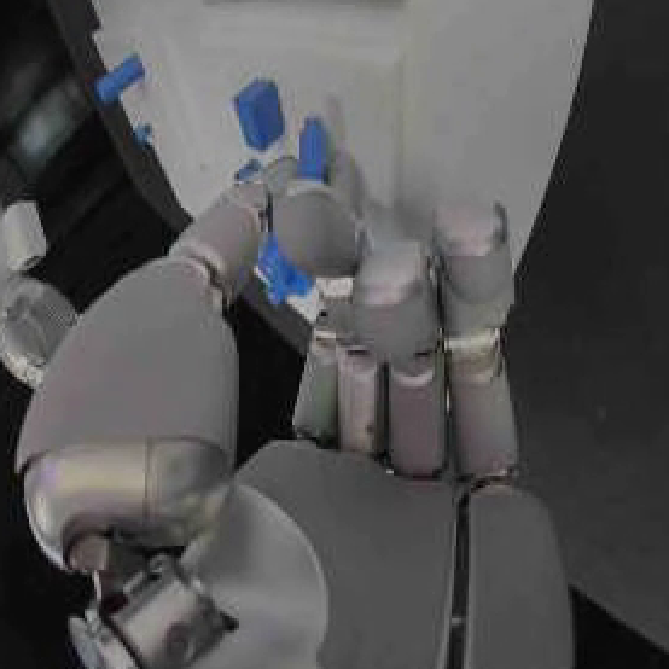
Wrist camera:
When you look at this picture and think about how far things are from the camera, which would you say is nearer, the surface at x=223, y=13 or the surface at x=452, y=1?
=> The surface at x=452, y=1.
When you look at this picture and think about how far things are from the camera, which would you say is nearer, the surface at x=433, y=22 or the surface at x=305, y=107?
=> The surface at x=433, y=22.
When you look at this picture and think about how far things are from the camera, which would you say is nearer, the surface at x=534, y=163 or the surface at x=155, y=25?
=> The surface at x=534, y=163.
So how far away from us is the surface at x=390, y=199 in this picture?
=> ~12.7 centimeters.
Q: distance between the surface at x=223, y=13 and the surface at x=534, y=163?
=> ~14.4 centimeters.
